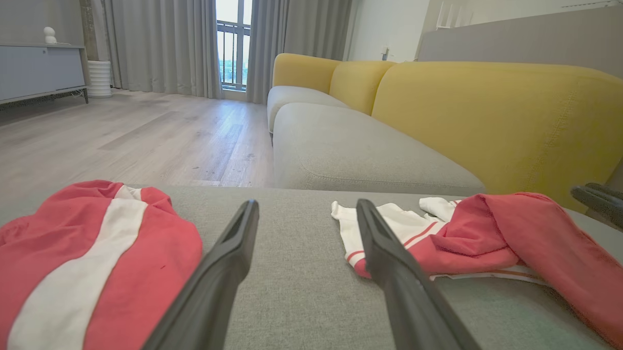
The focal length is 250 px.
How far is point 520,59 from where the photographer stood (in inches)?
40.23

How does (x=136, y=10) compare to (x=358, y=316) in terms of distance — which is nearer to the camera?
(x=358, y=316)

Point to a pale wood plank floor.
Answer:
(132,131)

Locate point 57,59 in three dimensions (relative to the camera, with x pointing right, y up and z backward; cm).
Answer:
(-194.8, 89.2, -181.6)

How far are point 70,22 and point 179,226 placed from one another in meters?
3.442

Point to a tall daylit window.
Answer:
(232,38)

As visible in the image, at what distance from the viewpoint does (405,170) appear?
658 mm

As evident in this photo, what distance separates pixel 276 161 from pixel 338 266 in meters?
0.760

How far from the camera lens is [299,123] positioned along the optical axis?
0.992 meters

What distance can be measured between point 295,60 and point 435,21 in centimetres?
132.7

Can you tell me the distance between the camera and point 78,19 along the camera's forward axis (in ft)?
7.799

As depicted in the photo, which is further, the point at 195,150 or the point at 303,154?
the point at 195,150

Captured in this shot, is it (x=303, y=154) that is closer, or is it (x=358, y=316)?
(x=358, y=316)

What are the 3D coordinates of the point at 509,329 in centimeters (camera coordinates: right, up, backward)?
(17.2, -13.4, -20.7)

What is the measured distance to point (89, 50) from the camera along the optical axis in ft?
7.704

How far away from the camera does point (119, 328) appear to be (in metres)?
0.132

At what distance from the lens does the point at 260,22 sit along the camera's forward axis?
314.8cm

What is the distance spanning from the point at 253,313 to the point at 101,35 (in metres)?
3.865

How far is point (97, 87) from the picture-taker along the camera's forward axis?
2.435 metres
